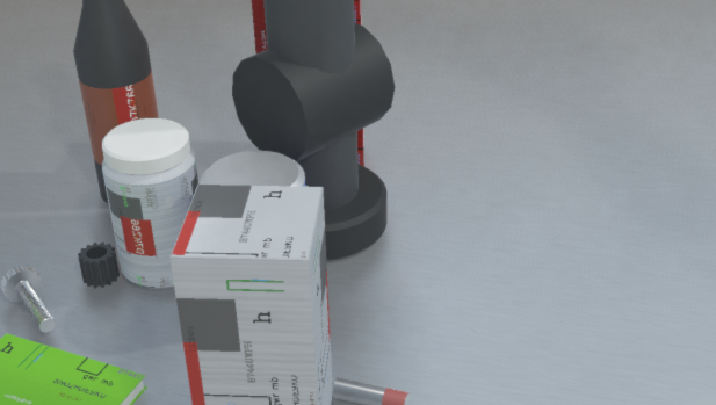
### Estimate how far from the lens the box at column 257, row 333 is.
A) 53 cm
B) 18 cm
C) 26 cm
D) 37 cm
A

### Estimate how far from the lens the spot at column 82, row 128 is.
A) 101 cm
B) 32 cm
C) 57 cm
A

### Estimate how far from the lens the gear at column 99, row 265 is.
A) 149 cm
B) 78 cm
B

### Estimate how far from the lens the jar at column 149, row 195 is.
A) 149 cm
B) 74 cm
B

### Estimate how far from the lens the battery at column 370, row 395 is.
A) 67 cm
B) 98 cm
A

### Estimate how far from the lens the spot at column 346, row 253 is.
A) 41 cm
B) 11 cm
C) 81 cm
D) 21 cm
C

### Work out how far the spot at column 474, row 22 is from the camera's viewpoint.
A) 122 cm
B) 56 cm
A

